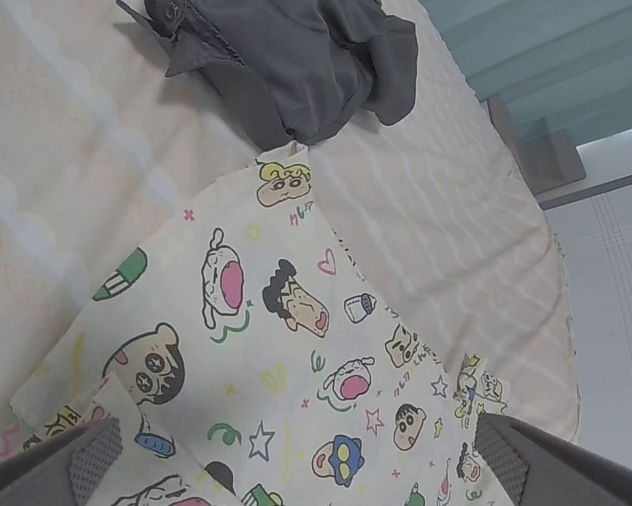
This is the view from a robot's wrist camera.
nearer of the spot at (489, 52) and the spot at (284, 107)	the spot at (284, 107)
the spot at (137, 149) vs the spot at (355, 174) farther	the spot at (355, 174)
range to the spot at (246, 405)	21.4 centimetres
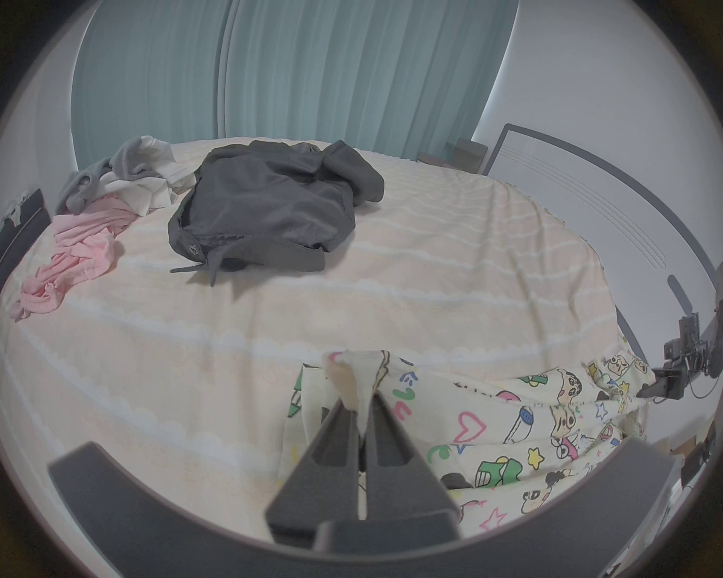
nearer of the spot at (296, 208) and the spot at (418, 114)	the spot at (296, 208)
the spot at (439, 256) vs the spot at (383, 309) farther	the spot at (439, 256)
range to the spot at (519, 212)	47.9 centimetres
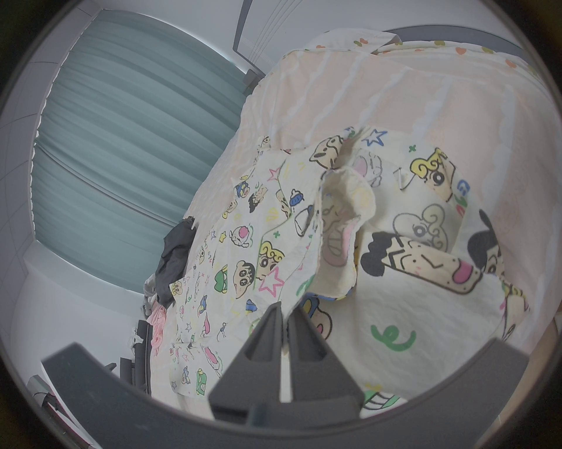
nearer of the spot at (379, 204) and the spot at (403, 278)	the spot at (403, 278)
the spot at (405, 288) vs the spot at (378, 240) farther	the spot at (378, 240)
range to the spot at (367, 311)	7.9 centimetres
